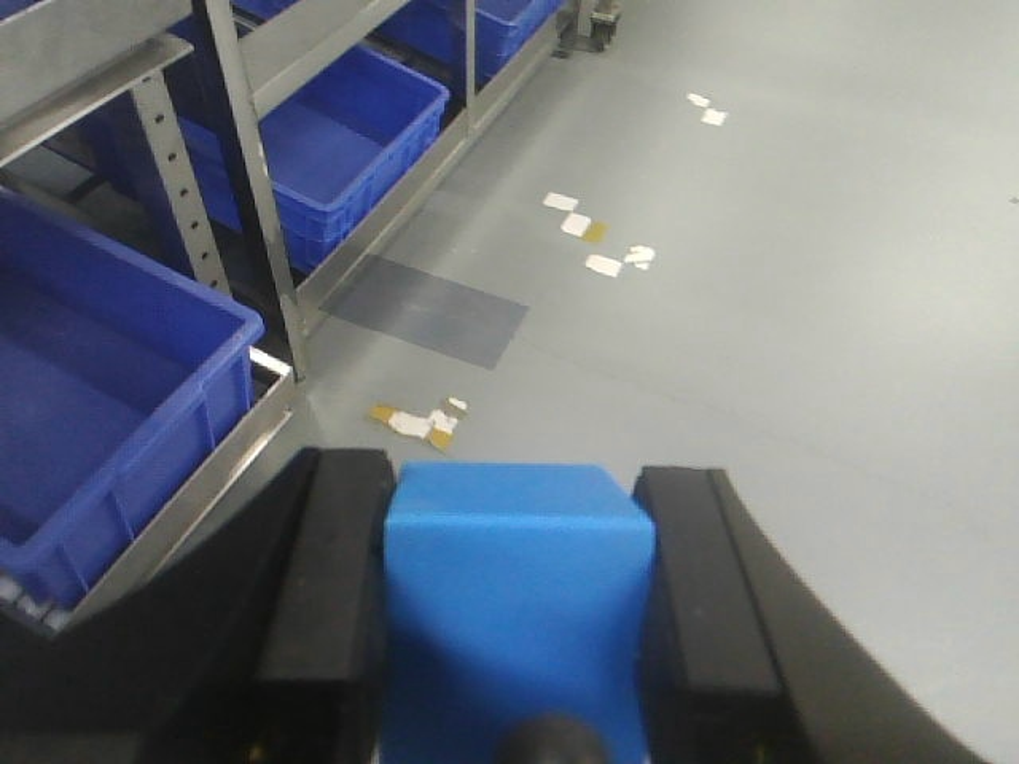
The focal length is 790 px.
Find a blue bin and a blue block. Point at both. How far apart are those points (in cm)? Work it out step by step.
Blue bin: at (124, 365), depth ≈ 103.2 cm
Blue block: at (518, 564), depth ≈ 10.2 cm
Difference in the image plane ≈ 47.7 cm
Depth difference = 103.2 - 10.2 = 93.0 cm
Straight-line distance = √(difference in the image plane² + depth difference²) = √(47.7² + 93.0²) = 104.5 cm
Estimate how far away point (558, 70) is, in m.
2.064
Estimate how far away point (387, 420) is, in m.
1.271
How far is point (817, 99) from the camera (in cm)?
194.9
